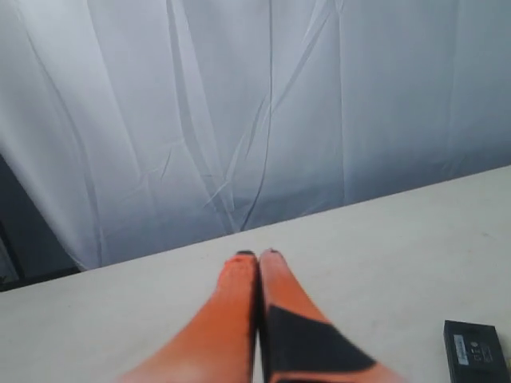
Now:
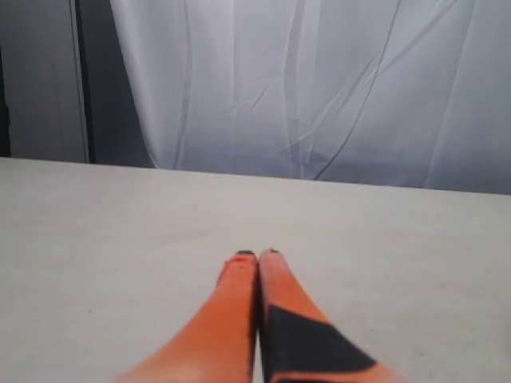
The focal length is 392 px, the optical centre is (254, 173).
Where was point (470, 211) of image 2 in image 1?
[388, 219]
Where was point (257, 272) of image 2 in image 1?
on the gripper
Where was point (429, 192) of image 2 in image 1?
[349, 208]
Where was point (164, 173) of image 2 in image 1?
[88, 274]
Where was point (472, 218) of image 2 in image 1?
[390, 226]
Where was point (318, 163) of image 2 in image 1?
[243, 206]
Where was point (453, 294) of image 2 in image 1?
[388, 326]
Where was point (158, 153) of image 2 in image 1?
[79, 251]
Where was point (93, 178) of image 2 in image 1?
[13, 308]
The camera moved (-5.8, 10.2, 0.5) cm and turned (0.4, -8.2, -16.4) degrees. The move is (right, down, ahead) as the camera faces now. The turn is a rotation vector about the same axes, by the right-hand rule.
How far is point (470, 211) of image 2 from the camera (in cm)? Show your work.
Match in image 1: (388, 219)
Lens distortion: small
Corrected for the turn = (388, 219) rotated by (-0.4, 8.2, 16.4) degrees = (433, 271)
Parallax in y = 271 - 211 = 60 px
Pixels from centre = 271 - 173 = 98 px
Depth = (focal length * move down - pixels from centre * move ahead) / parallax = (392 * 10.2 - 98 * 0.5) / 60 = (3998.4 - 49) / 60 = 3949.4 / 60 = 65.8 cm
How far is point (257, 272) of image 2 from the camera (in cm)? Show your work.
Match in image 1: it moves with the camera, so can't triangulate
Depth by eye ≈ 10.0 cm
